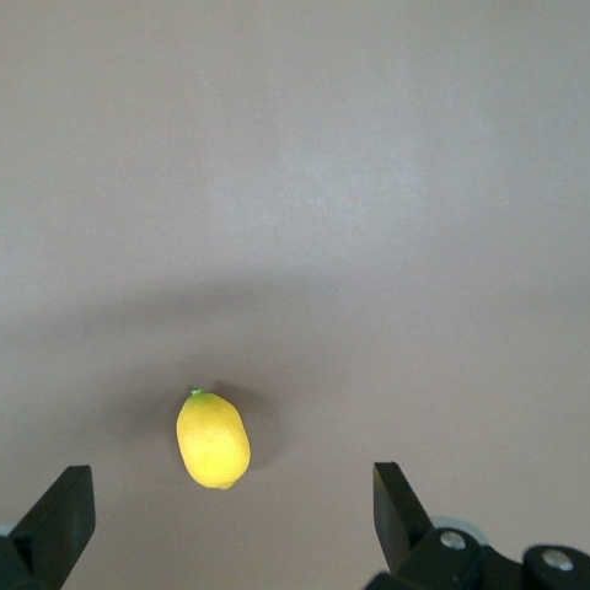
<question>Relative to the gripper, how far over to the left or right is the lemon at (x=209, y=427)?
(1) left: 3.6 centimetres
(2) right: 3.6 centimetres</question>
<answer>(1)</answer>
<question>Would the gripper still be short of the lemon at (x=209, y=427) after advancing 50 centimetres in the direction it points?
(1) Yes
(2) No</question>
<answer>(2)</answer>
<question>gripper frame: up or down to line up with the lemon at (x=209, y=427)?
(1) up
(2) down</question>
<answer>(2)</answer>
